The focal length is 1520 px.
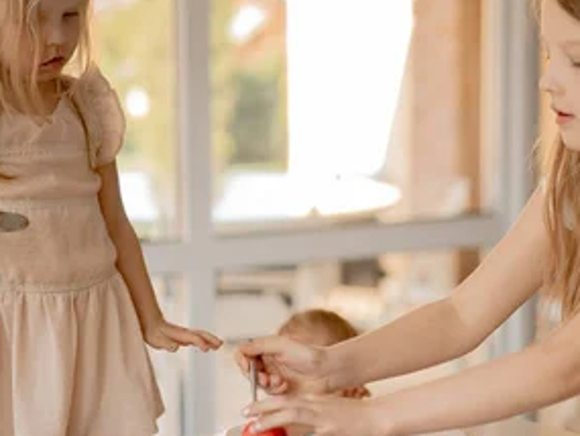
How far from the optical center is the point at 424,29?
4.12 meters

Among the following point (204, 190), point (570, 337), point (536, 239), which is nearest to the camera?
point (570, 337)

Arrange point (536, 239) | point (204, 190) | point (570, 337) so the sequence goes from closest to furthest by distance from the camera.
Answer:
point (570, 337) → point (536, 239) → point (204, 190)

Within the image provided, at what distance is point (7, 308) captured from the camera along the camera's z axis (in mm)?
2403

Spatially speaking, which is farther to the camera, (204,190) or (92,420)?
(204,190)

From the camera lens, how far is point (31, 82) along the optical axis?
238 cm

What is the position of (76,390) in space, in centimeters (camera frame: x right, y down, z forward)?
(-35, 28, 246)

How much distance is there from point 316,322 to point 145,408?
0.47 m

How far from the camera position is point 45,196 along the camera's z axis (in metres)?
2.44

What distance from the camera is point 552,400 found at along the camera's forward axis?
69.6 inches

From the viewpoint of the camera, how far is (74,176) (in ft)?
8.11

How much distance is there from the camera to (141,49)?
12.1ft

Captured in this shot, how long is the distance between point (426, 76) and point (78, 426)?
6.40 feet

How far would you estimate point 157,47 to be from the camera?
370 centimetres

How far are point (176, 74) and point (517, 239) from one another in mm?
1716

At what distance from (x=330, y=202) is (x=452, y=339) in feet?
6.00

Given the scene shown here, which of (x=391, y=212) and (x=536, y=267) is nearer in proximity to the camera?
(x=536, y=267)

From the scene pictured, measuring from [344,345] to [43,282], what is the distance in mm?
571

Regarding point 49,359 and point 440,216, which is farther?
point 440,216

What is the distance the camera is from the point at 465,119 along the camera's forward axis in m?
4.23

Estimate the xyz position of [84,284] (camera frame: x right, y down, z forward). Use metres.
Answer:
(-0.33, 0.11, 2.46)

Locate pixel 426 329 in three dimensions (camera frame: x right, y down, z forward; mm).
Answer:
(196, 159, 2183)

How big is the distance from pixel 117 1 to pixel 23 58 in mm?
1331
